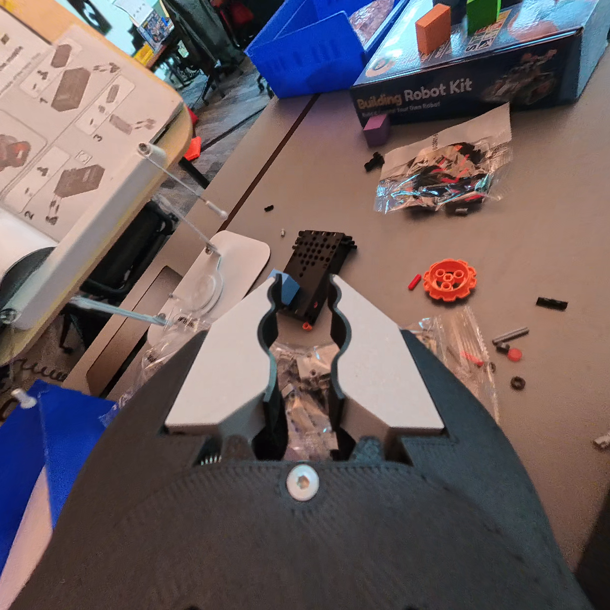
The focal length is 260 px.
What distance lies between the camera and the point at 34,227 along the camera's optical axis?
0.236 m

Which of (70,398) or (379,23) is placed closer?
(70,398)

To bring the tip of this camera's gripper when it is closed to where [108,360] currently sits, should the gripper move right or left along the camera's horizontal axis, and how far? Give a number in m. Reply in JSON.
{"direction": "left", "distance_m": 0.359}

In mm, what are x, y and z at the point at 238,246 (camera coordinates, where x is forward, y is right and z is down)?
(410, -107, -93)

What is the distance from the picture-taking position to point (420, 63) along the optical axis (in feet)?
0.933

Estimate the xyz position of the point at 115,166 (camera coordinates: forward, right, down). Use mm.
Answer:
(248, -184, -134)

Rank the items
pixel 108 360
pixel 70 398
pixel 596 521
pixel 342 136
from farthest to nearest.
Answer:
pixel 108 360 → pixel 342 136 → pixel 70 398 → pixel 596 521

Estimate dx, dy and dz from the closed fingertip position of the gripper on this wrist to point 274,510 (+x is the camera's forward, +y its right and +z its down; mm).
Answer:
(-106, -6, 52)

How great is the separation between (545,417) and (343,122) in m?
0.457

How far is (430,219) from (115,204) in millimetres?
309

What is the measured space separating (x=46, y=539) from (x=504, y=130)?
0.606 meters

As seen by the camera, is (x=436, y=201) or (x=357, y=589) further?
(x=436, y=201)

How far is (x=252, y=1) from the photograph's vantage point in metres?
1.909

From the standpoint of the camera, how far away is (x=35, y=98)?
0.242m

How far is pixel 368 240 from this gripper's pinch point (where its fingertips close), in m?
0.166

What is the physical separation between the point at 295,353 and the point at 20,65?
0.378 m

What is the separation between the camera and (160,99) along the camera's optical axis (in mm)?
260

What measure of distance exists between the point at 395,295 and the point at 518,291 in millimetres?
91

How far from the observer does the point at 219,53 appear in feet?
10.128

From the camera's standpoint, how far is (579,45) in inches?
8.10

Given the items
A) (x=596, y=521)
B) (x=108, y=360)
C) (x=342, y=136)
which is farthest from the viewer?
(x=108, y=360)

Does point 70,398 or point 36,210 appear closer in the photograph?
point 36,210

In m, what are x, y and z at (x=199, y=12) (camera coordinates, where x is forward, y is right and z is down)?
(2.738, -1.130, -3.126)

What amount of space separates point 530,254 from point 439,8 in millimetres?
276

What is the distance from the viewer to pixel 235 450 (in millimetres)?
57

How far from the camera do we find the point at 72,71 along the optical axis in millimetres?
249

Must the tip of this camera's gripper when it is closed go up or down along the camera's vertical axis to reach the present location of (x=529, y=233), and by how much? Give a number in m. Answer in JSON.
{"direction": "up", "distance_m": 0.043}
